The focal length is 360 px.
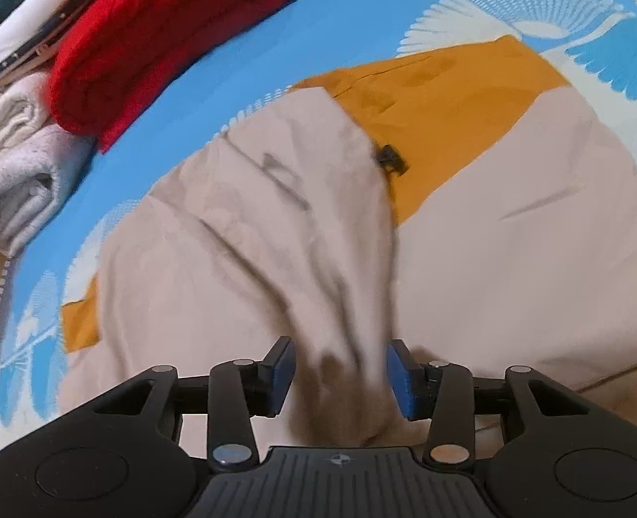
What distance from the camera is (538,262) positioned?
0.15m

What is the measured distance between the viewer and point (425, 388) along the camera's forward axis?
0.309 feet

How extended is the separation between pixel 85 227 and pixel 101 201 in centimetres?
5.9

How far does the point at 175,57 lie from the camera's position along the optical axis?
59.7 centimetres

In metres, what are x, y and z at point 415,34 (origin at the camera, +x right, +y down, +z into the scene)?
(0.100, -0.240, 0.333)

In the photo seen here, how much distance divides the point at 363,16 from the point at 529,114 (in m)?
0.32

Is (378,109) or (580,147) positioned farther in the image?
(378,109)

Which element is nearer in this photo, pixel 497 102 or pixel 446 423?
pixel 446 423

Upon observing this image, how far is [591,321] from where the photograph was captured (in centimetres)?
12.6

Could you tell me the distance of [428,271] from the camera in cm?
18.8

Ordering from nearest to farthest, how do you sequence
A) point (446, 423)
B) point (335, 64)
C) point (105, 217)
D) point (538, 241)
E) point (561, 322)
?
1. point (446, 423)
2. point (561, 322)
3. point (538, 241)
4. point (335, 64)
5. point (105, 217)

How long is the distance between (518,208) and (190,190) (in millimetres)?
260

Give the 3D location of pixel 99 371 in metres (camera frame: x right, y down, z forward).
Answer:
(-0.221, 0.112, 0.312)

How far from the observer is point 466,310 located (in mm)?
166

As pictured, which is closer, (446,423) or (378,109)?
(446,423)

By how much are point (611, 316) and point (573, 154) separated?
9.5 cm

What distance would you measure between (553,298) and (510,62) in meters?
0.18

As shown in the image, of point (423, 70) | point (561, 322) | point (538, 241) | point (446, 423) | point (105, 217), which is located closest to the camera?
point (446, 423)

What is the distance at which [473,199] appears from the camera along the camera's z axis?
19.3cm

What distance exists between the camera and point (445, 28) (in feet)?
1.03

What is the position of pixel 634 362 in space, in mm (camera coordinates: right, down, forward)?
(137, 46, 113)

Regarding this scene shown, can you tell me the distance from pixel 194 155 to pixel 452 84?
0.810 ft

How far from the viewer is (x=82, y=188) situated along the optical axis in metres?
0.70
